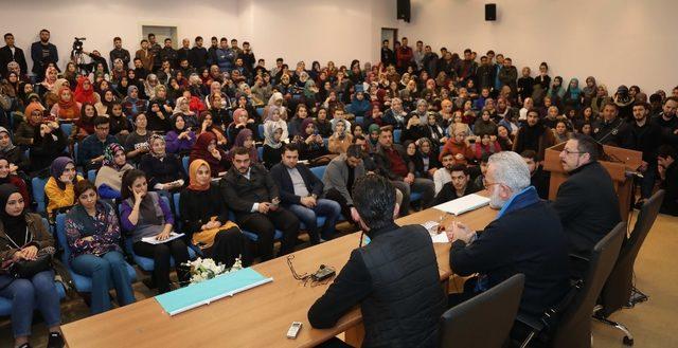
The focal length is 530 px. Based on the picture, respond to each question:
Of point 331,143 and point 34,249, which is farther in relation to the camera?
point 331,143

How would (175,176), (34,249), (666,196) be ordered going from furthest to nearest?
(666,196), (175,176), (34,249)

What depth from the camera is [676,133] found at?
23.6ft

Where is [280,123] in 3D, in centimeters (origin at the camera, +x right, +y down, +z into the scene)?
(-91, -78, 812)

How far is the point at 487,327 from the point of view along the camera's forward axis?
86.8 inches

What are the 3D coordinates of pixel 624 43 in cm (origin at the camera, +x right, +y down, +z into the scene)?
(654, -299, 1209)

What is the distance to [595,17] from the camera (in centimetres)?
1245

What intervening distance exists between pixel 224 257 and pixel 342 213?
1.67 metres

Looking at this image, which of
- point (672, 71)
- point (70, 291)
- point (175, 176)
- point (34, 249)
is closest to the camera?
point (34, 249)

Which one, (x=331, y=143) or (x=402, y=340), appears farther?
(x=331, y=143)

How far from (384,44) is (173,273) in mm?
12724

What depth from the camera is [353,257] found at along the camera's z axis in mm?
2146

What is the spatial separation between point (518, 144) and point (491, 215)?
3.97 m

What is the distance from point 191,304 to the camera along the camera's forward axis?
2605 millimetres

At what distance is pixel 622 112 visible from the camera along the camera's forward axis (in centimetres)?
931

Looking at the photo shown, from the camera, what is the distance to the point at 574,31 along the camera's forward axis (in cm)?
1288

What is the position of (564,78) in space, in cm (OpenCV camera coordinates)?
(561, -237, 1314)

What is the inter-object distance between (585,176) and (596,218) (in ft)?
0.97

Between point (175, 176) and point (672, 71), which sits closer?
point (175, 176)

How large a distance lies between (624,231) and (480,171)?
4045mm

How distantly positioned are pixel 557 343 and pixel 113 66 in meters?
10.9

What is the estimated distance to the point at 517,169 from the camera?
287 centimetres

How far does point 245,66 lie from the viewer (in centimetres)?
1295
